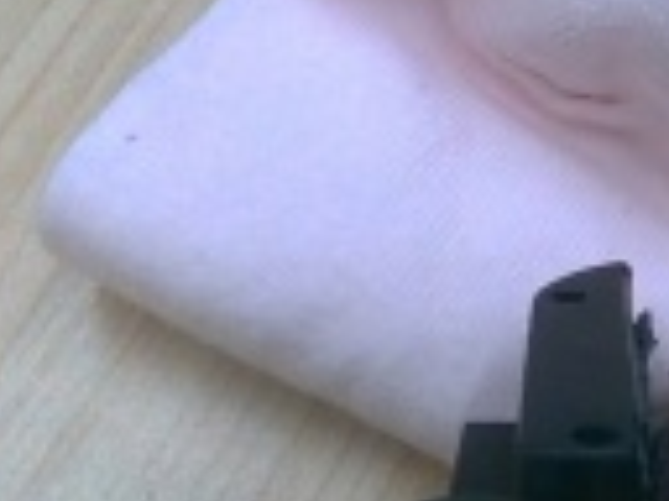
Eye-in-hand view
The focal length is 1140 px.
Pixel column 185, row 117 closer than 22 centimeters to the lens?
yep
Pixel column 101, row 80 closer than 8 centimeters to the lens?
nope
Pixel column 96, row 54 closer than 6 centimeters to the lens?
nope
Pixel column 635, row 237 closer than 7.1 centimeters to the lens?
nope
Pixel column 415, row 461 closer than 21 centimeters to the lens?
yep
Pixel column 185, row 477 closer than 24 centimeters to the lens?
yep
